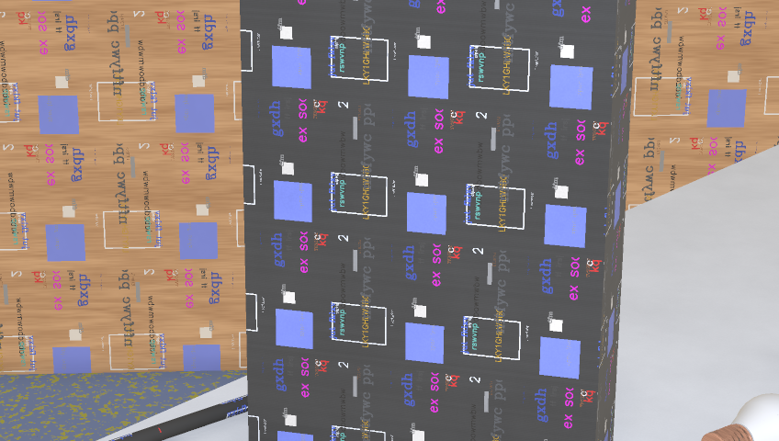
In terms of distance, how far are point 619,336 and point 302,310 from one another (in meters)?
0.237

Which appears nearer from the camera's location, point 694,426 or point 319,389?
point 319,389

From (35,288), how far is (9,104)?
33.6 cm

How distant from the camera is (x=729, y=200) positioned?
1156 mm

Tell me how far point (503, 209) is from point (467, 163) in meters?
0.024

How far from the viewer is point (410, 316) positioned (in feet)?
2.450

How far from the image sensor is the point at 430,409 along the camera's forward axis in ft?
2.486

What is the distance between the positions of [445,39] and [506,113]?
0.126 feet

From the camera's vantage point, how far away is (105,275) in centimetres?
310.8

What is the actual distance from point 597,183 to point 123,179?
2410 mm

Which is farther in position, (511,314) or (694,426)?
(694,426)

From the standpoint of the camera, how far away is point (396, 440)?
30.19 inches

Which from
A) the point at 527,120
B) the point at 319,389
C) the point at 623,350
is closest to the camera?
the point at 527,120

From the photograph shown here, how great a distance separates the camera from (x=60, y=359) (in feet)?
10.346

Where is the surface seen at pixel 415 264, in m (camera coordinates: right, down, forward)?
(0.011, 0.018, 0.738)

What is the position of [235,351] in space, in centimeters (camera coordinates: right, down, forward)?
(-27.7, 23.6, 317.0)

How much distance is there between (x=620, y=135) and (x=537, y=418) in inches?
4.90

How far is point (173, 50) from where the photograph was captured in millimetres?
2987

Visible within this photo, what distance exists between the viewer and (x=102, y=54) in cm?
298.1

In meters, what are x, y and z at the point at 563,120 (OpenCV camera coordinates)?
(0.069, -0.040, 0.703)

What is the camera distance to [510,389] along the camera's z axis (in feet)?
2.444

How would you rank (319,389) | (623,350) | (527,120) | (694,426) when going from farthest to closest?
1. (623,350)
2. (694,426)
3. (319,389)
4. (527,120)
